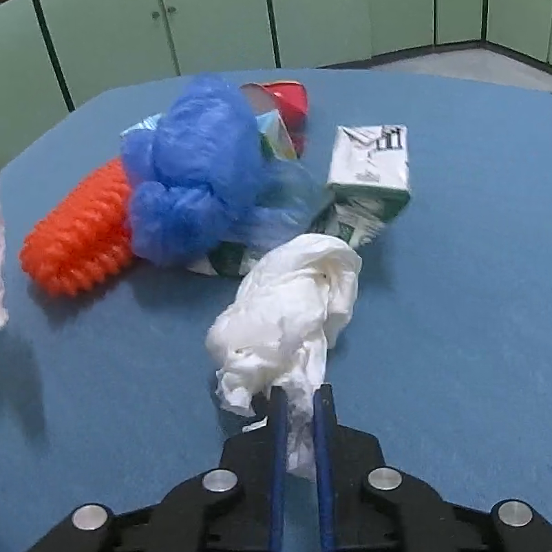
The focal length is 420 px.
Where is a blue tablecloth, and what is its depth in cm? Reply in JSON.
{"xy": [471, 303], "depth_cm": 18.4}
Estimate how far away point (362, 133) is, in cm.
20.5
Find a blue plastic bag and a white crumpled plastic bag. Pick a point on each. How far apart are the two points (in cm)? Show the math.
Blue plastic bag: pixel (196, 171), depth ≈ 17.5 cm
White crumpled plastic bag: pixel (291, 303), depth ≈ 14.5 cm
Offset in the image plane ≈ 7.0 cm
Depth offset = 17.5 - 14.5 = 3.0 cm
Total distance = √(offset in the image plane² + depth offset²) = √(7.0² + 3.0²) = 7.6 cm
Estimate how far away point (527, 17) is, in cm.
169.1
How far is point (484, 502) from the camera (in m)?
0.124
